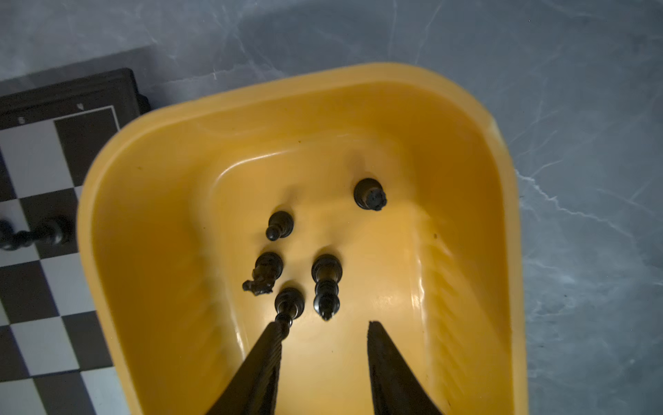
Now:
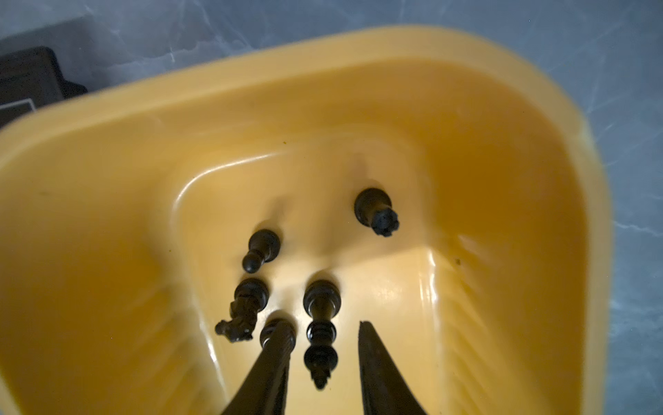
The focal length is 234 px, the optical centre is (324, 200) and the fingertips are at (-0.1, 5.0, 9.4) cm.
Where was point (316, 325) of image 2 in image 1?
[323, 282]
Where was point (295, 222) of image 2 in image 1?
[305, 206]
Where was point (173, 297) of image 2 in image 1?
[205, 266]
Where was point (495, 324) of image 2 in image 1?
[461, 280]
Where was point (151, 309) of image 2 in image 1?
[190, 272]
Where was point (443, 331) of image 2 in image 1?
[427, 300]
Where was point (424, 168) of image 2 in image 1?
[408, 162]
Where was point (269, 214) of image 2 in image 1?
[285, 199]
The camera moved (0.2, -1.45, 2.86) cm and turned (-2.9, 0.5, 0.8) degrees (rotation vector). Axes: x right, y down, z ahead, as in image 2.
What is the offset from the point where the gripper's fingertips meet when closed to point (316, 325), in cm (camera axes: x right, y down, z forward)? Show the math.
In image 1: (323, 282)
Lens distortion: small
With the camera's turn undone = (323, 282) rotated by (2.9, -0.5, -0.8) degrees = (322, 269)
Shift in y = 269 - 325 = -56 px
Pixels from centre = 269 - 200 = 69 px
Depth = (focal length × move down - pixels from centre × move ahead) / shift = (234 × (-1.45) - 69 × 2.86) / (-56) = (-339.3 - 197.34) / (-56) = -536.64 / (-56) = 9.6 cm
Right of the camera ≈ -0.3 cm
Down from the camera ≈ 4.8 cm
From the fingertips = (right, down, depth) - fingertips = (-0.3, 4.8, 9.6) - (-0.1, 5.0, 9.4) = (-0.2, -0.2, 0.2) cm
Between the fingers? yes
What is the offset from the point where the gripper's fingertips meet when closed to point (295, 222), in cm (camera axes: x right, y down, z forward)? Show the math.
In image 1: (305, 206)
Lens distortion: small
With the camera's turn undone = (305, 206) rotated by (2.9, -0.5, -0.8) degrees = (303, 194)
Shift in y = 194 - 222 = -28 px
Pixels from centre = 194 - 200 = -6 px
Depth = (focal length × move down - pixels from centre × move ahead) / shift = (234 × (-1.45) - (-6) × 2.86) / (-28) = (-339.3 - (-17.16)) / (-28) = -322.14 / (-28) = 11.5 cm
Right of the camera = (x - centre x) × depth / focal length = (295 - 324) × 11.5 / 234 = -1.4 cm
Down from the camera = (y - centre y) × depth / focal length = (222 - 200) × 11.5 / 234 = 1.1 cm
From the fingertips = (right, down, depth) - fingertips = (-1.4, 1.1, 11.5) - (-0.1, 5.0, 9.4) = (-1.3, -3.9, 2.1) cm
Between the fingers? no
